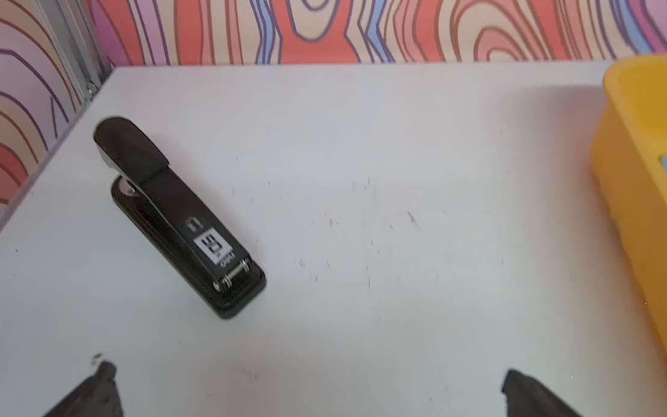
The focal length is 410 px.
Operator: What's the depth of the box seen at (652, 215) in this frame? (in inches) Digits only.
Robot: 9.4
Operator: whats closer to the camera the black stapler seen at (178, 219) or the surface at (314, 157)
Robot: black stapler seen at (178, 219)
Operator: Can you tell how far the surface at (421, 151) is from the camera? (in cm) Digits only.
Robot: 34.7
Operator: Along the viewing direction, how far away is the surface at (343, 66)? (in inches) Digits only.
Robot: 17.1
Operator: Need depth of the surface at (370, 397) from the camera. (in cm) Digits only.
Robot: 22.3
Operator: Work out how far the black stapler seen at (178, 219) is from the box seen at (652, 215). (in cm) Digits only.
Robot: 26.9
